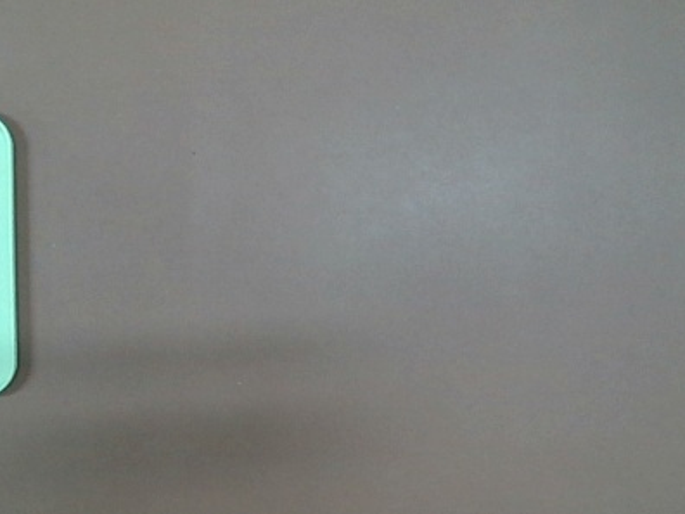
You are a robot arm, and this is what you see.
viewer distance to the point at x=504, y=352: 616 millimeters
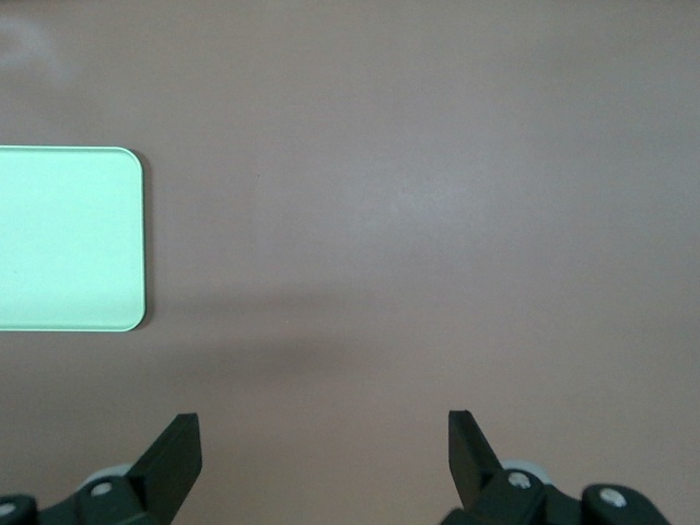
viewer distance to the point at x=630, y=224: 615 millimeters
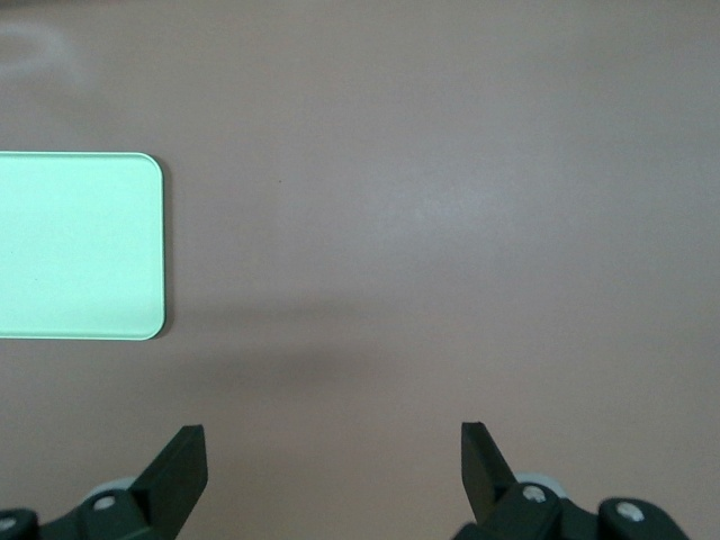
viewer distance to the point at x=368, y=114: 604 millimeters
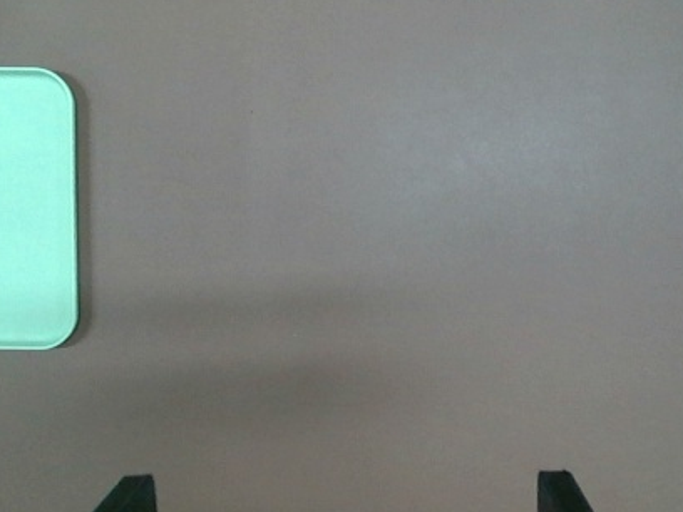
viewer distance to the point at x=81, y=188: 633 millimeters
